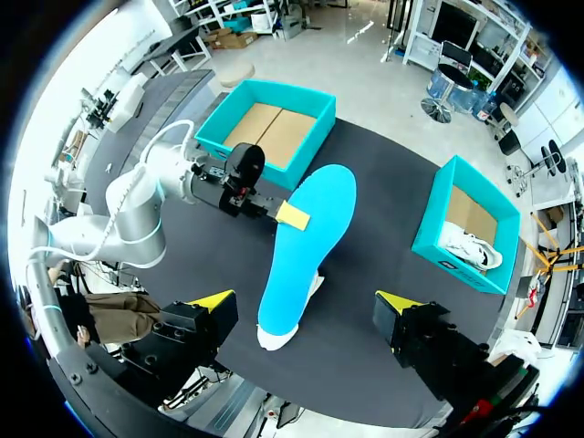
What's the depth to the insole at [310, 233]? approx. 24.7 cm
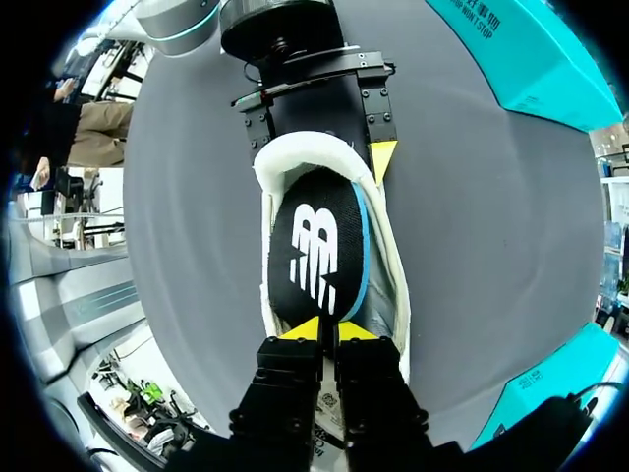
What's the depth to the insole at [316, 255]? approx. 11.1 cm
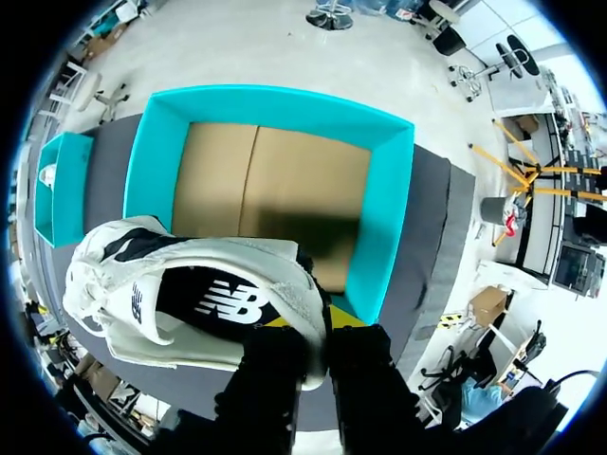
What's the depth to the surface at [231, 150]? approx. 30.4 cm
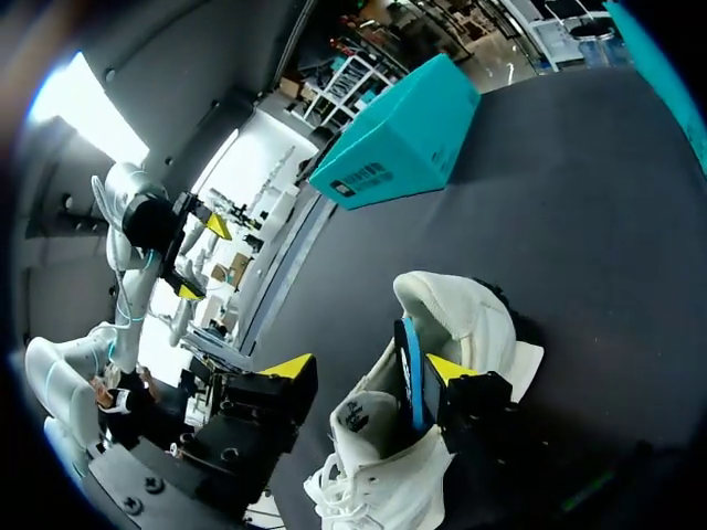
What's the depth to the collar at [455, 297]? approx. 10.8 cm
